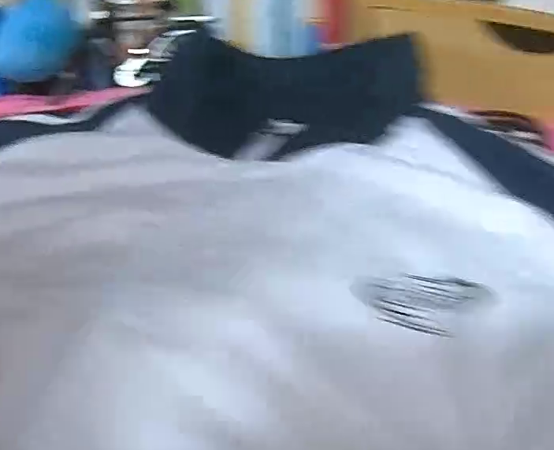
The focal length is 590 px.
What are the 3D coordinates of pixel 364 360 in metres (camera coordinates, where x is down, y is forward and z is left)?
(0.039, 0.167, -0.025)

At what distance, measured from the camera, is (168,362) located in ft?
0.562

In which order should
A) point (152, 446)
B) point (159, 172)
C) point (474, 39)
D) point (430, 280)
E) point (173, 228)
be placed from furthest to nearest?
point (474, 39) → point (159, 172) → point (173, 228) → point (430, 280) → point (152, 446)

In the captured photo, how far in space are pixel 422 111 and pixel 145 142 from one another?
0.153 metres

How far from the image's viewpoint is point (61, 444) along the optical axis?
5.68 inches

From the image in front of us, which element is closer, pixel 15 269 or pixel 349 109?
pixel 15 269

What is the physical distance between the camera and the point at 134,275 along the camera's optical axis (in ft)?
0.696

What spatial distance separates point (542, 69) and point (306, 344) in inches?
11.40

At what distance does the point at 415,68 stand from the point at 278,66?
95 mm

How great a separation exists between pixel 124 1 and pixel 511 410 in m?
0.440

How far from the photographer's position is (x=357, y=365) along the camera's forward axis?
0.543ft

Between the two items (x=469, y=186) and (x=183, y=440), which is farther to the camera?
(x=469, y=186)

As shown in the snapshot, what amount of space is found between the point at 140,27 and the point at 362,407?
0.405 m

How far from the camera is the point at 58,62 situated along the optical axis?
1.486ft

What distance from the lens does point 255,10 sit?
45.3 cm

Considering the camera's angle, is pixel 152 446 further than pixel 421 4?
No

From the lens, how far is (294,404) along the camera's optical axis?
0.155 m

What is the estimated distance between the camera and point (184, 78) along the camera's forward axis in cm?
36.5

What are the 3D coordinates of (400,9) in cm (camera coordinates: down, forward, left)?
(-15.0, 38.2, -8.0)

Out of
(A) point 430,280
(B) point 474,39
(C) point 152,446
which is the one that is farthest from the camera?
(B) point 474,39

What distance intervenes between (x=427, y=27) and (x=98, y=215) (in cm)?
25.2

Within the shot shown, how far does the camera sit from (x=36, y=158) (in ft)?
1.054

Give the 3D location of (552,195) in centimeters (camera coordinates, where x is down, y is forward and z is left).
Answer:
(-1.8, 26.0, -12.8)
